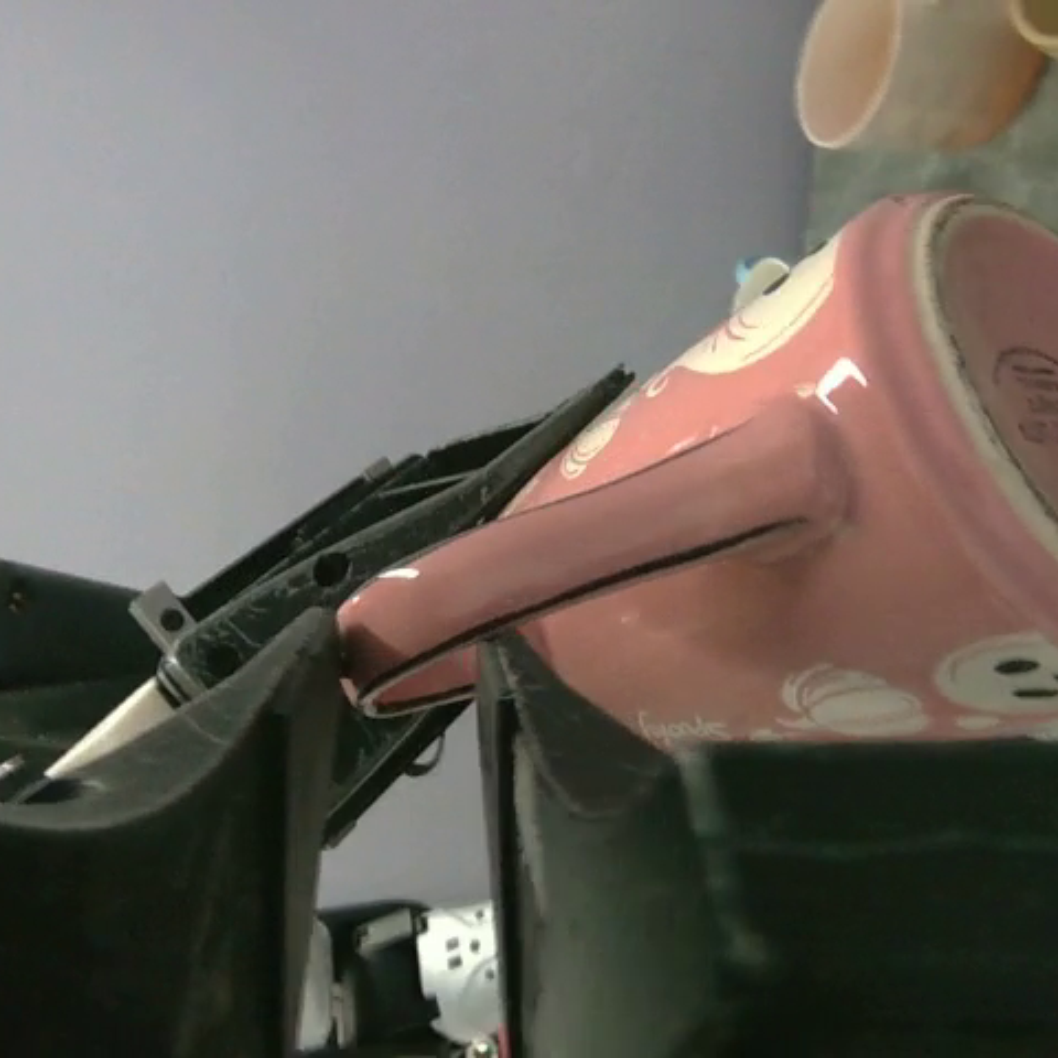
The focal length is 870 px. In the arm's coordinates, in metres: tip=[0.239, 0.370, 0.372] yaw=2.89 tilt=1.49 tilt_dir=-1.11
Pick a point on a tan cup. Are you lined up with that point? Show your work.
Tan cup: pixel (900, 76)
Where the gripper would land if lowered straight down: (605, 618)
Offset right in the image ≈ -0.254 m (as if seen from straight overhead; perspective puts the point's pixel right of the landing spot)
Offset up in the image ≈ 0.231 m
Image right, in the arm's axes = (cos(yaw), sin(yaw)) = (cos(2.89), sin(2.89)) = (-0.969, 0.249)
Image up, in the arm's axes = (-sin(yaw), cos(yaw)) = (-0.249, -0.969)
Move = offset right · image right + offset up · image up = -0.254 · (-0.969, 0.249) + 0.231 · (-0.249, -0.969) = (0.189, -0.287) m
Target = tip + move = (0.239, 0.370) + (0.189, -0.287) = (0.428, 0.083) m
Distance to move = √(0.189² + (-0.287)²) = 0.344 m
Lined up (within 0.02 m)? 0.344 ≥ 0.02, so no
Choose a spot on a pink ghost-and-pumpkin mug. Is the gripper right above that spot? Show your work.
Pink ghost-and-pumpkin mug: pixel (847, 527)
Where the gripper would land if lowered straight down: (605, 618)
Offset right in the image ≈ 0.037 m
Offset up in the image ≈ 0.018 m
Image right, in the arm's axes = (cos(yaw), sin(yaw)) = (cos(2.89), sin(2.89)) = (-0.969, 0.249)
Image up, in the arm's axes = (-sin(yaw), cos(yaw)) = (-0.249, -0.969)
Move = offset right · image right + offset up · image up = 0.037 · (-0.969, 0.249) + 0.018 · (-0.249, -0.969) = (-0.040, -0.008) m
Target = tip + move = (0.239, 0.370) + (-0.040, -0.008) = (0.199, 0.362) m
Distance to move = √((-0.040)² + (-0.008)²) = 0.041 m
Lined up (within 0.02 m)? 0.041 ≥ 0.02, so no
